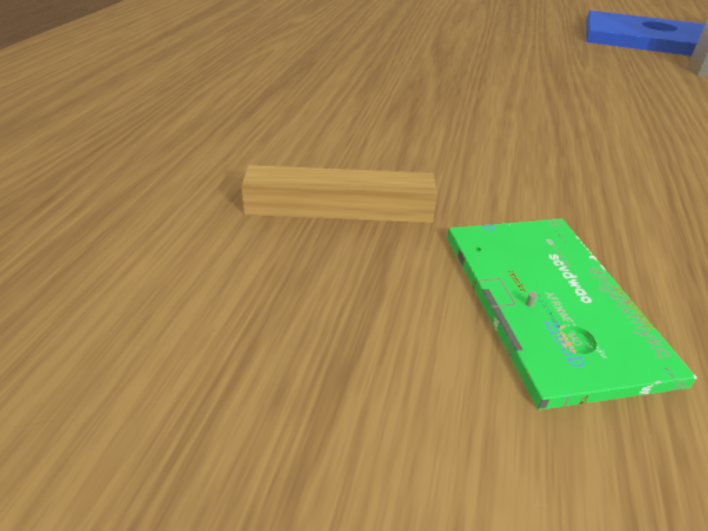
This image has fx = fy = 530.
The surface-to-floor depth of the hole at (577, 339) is 0.4 centimetres.
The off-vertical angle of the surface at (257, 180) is 88°.
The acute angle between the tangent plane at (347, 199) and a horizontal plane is 90°.
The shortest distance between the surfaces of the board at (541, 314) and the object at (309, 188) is 1.8 centimetres.
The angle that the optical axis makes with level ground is 40°.
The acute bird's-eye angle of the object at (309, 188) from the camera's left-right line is 1°.
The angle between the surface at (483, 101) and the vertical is 90°.
